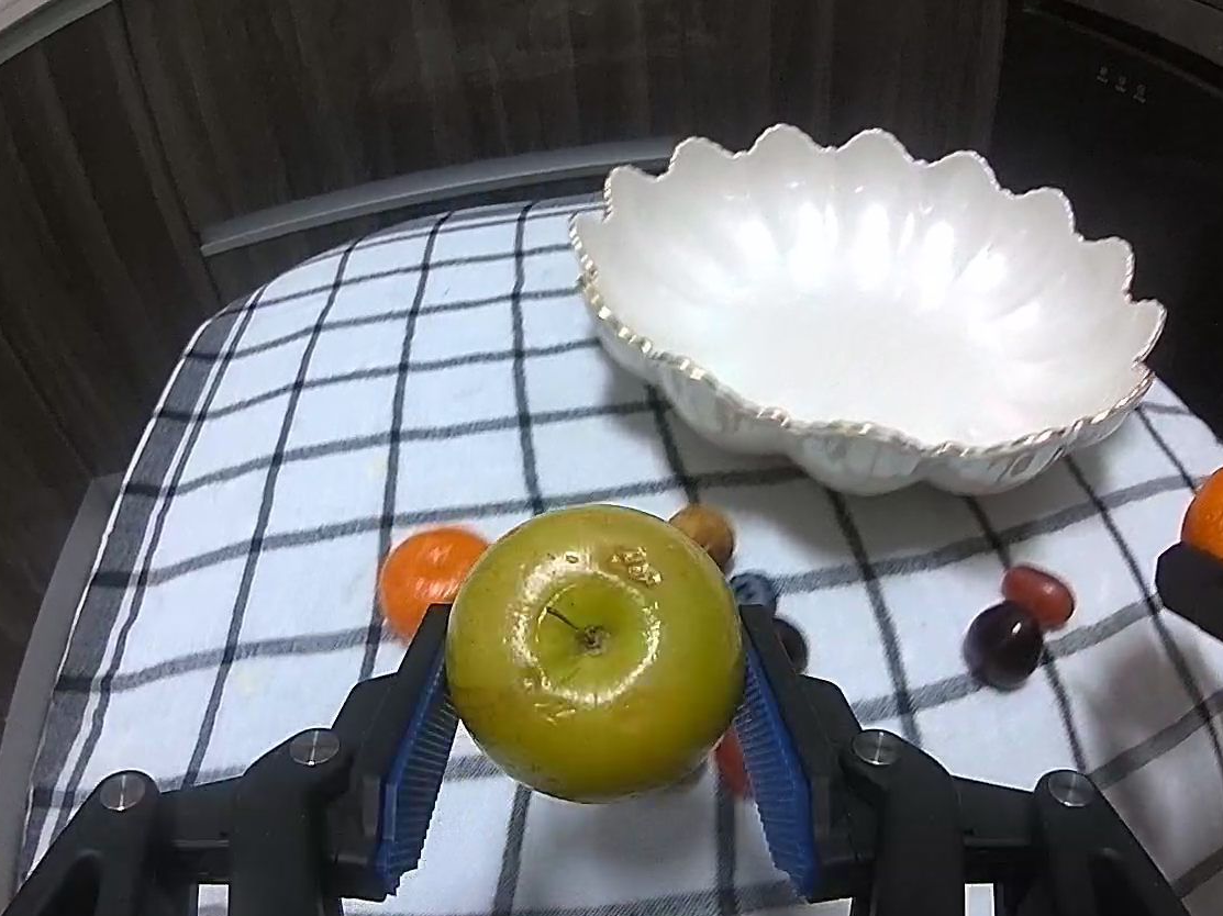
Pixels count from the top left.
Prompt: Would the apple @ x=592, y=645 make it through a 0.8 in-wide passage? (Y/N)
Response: N

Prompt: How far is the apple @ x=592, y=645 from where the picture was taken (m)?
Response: Roughly 0.090 m

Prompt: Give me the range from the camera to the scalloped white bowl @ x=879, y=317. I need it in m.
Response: Roughly 0.332 m

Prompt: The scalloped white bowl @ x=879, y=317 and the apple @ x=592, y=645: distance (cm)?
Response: Roughly 30.2 cm

